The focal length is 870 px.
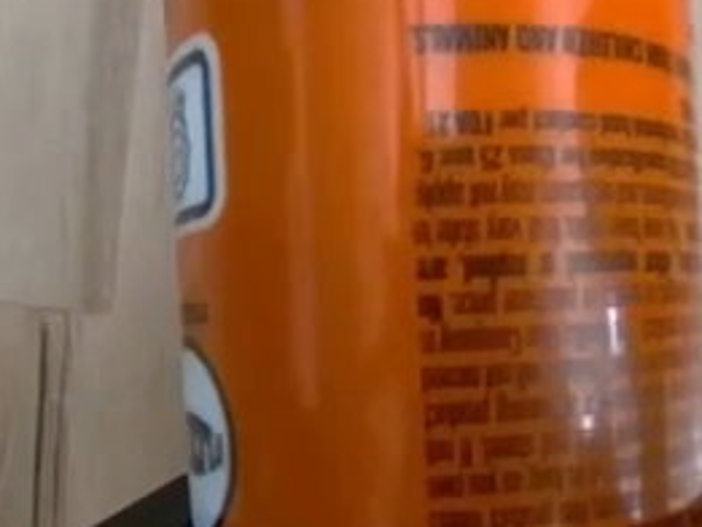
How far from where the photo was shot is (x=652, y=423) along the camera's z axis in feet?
0.248

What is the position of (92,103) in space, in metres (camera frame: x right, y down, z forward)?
(-0.033, -0.021, 0.119)

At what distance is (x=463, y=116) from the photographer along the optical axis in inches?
2.86

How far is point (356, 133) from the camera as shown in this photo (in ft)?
0.240

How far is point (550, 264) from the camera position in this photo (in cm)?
7.3

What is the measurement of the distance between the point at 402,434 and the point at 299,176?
0.076 ft

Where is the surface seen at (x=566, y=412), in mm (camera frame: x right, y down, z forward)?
(18, 13, 72)

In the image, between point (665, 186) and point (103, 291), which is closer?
point (665, 186)

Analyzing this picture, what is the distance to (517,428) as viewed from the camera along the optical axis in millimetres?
71

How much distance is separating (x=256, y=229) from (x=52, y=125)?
5.5 centimetres

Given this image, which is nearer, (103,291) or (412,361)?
(412,361)

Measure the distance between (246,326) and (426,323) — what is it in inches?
0.64

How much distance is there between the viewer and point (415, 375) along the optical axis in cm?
7.1

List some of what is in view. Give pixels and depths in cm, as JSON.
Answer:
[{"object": "tube", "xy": [442, 256], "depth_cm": 7.2}]

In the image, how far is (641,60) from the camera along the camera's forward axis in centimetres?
7.9

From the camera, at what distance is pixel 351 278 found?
0.073 m

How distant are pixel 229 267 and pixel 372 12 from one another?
0.081ft

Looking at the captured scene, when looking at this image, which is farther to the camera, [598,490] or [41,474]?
[41,474]
